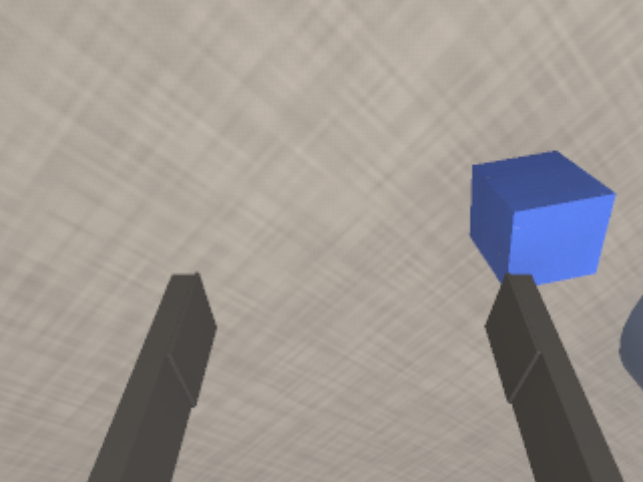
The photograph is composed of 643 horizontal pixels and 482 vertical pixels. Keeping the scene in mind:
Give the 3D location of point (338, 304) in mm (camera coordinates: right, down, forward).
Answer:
(8, 22, 154)

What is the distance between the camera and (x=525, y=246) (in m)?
0.11

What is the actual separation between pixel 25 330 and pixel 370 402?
13.4 cm

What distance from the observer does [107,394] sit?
6.75 inches

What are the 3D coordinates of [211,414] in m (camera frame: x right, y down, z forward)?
(-0.044, 0.071, 0.185)

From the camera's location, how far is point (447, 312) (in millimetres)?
162

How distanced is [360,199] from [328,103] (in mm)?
33

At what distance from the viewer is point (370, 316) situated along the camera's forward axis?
0.16 metres

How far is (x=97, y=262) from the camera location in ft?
0.44

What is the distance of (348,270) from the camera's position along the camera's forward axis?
0.14 m

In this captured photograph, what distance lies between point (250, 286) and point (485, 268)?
0.09m

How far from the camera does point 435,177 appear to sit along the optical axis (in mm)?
125

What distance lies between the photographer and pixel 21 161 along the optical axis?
11.4 cm

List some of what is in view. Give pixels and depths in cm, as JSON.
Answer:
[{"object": "cube", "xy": [539, 217], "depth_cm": 10.3}]

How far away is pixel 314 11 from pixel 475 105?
0.05 metres
